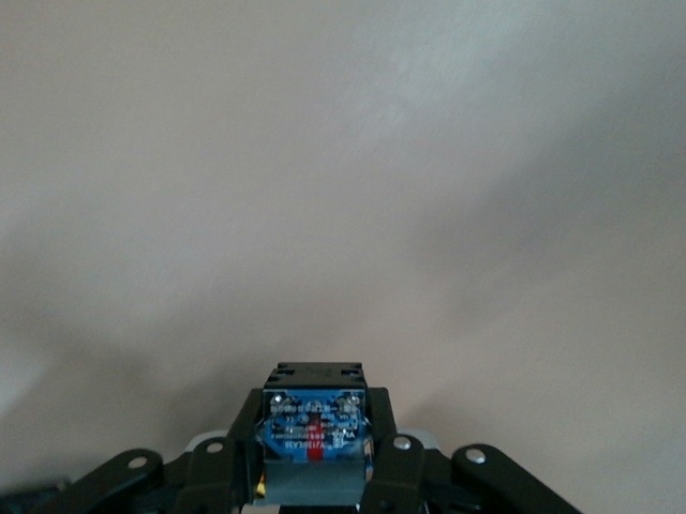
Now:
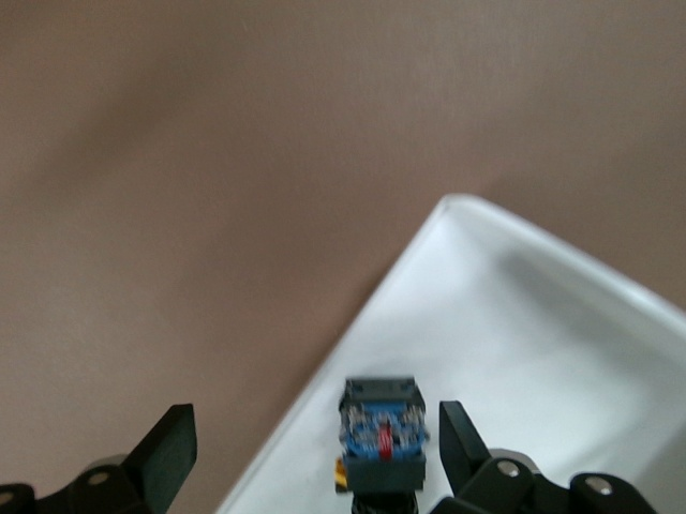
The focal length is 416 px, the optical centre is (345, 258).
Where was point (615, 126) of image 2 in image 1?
[518, 359]
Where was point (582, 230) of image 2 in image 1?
[490, 437]
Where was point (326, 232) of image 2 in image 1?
hidden
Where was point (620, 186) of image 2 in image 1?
[520, 404]
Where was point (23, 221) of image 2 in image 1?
[23, 430]
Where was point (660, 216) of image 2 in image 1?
[552, 427]
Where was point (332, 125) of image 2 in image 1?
[286, 357]
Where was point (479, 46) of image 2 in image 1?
[408, 297]
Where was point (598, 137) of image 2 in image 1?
[504, 367]
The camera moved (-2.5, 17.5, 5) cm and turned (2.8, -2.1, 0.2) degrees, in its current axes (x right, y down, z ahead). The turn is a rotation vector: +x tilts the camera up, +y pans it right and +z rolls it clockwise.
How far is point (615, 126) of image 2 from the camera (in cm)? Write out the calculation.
In image 1: (518, 359)
Lens distortion: small
With the camera's turn undone = (518, 359) rotated by (-2.8, 2.1, -0.2) degrees = (539, 382)
Shift in y = 382 - 126 = 256 px
Pixels from centre = 382 - 258 = 124 px
Depth = (focal length * move down - pixels from centre * move ahead) / shift = (416 * 17.5 - 124 * 5) / 256 = (7280 - 620) / 256 = 6660 / 256 = 26.0 cm
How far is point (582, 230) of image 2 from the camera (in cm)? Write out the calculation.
In image 1: (490, 437)
Lens distortion: small
With the camera's turn undone = (490, 437) rotated by (-2.8, 2.1, -0.2) degrees = (512, 464)
Shift in y = 464 - 230 = 234 px
Pixels from centre = 464 - 258 = 206 px
Depth = (focal length * move down - pixels from centre * move ahead) / shift = (416 * 17.5 - 206 * 5) / 234 = (7280 - 1030) / 234 = 6250 / 234 = 26.7 cm
